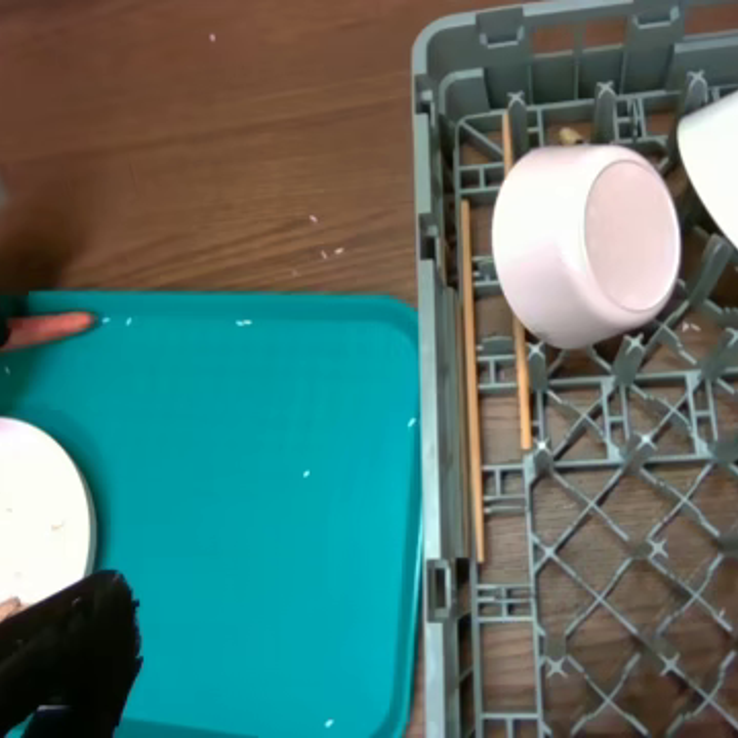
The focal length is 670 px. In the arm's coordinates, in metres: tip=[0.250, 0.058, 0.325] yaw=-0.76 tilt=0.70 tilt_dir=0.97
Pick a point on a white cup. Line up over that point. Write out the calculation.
White cup: at (585, 222)
Spot straight below the gripper: (522, 560)
Error right in the image ≈ 0.038 m
Error up in the image ≈ 0.166 m
Image right, in the arm's axes = (cos(yaw), sin(yaw)) = (cos(-0.76), sin(-0.76)) = (0.725, -0.689)
Image up, in the arm's axes = (-sin(yaw), cos(yaw)) = (0.689, 0.725)
Move = error right × image right + error up × image up = 0.038 × (0.725, -0.689) + 0.166 × (0.689, 0.725) = (0.142, 0.094) m
Target = tip + move = (0.250, 0.058) + (0.142, 0.094) = (0.392, 0.152) m
Length of the move = √(0.142² + 0.094²) = 0.170 m
Lined up to begin with (within 0.02 m)? 0.170 ≥ 0.02, so no
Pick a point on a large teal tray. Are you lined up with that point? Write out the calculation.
Large teal tray: at (224, 406)
Spot straight below the gripper: (522, 560)
Error right in the image ≈ -0.210 m
Error up in the image ≈ 0.103 m
Image right, in the arm's axes = (cos(yaw), sin(yaw)) = (cos(-0.76), sin(-0.76)) = (0.725, -0.689)
Image up, in the arm's axes = (-sin(yaw), cos(yaw)) = (0.689, 0.725)
Move = error right × image right + error up × image up = -0.210 × (0.725, -0.689) + 0.103 × (0.689, 0.725) = (-0.081, 0.219) m
Target = tip + move = (0.250, 0.058) + (-0.081, 0.219) = (0.169, 0.277) m
Length of the move = √((-0.081)² + 0.219²) = 0.233 m
Lined up (within 0.02 m)? 0.233 ≥ 0.02, so no
